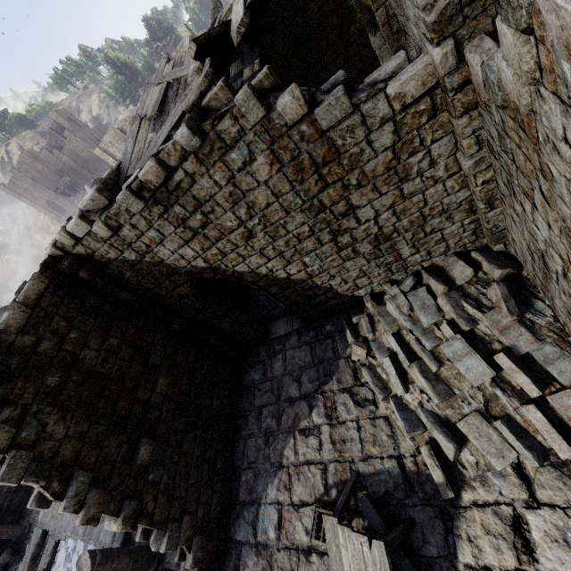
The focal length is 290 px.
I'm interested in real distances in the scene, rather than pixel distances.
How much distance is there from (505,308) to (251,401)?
7.77 m

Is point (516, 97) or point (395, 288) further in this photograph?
point (395, 288)

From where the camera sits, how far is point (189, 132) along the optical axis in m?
4.72

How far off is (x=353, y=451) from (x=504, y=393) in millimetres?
3532

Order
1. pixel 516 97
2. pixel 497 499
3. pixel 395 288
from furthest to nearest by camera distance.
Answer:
1. pixel 395 288
2. pixel 497 499
3. pixel 516 97

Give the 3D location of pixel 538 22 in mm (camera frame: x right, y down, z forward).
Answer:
(1557, -1618, 1758)

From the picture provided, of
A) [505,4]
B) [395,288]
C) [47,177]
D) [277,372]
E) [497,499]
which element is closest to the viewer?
[505,4]

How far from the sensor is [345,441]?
7.12 m

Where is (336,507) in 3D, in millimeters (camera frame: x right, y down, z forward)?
(1073, 4638, 5973)

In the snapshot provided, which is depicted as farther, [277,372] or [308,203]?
[277,372]

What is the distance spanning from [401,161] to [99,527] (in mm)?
16644

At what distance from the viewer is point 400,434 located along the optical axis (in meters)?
6.41

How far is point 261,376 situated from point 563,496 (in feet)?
24.9

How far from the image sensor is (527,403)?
496cm

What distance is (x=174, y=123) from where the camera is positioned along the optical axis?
29.8ft

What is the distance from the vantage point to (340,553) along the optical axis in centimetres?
544

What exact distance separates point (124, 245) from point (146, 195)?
1.77 metres

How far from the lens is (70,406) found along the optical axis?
21.2ft

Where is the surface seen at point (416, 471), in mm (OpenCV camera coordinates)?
(2700, 3843, 5898)

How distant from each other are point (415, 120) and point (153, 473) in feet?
31.3

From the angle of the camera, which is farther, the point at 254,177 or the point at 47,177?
the point at 47,177

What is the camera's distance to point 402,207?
586 centimetres

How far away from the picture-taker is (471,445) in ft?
17.5
